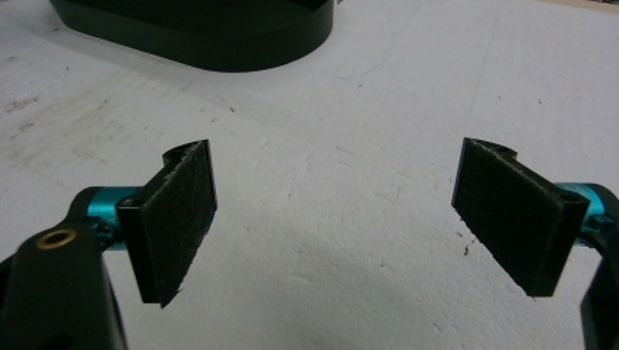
1. I need the actual distance from the spot at column 107, row 89 to the spot at column 393, row 248, not the on-screen one. Give it in millimetres.
about 231 mm
2. I need the actual distance from the spot at column 37, row 336 to the spot at column 94, row 242, not the on-screen one. Give it in millimetres.
about 21 mm
3. I need the actual distance from the spot at column 554, row 78 to the spot at column 599, row 82, not the on-screen one. Give it in millimetres.
about 28 mm
4. Say the depth of the spot at column 37, row 336. Give it in millimetres.
about 45 mm
